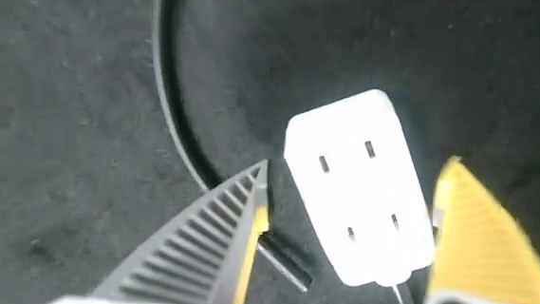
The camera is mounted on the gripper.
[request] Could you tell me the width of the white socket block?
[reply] Probably around 1.2 inches.
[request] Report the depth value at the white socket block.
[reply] Around 4.6 inches.
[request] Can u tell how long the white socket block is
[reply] It comes to about 2.2 inches.
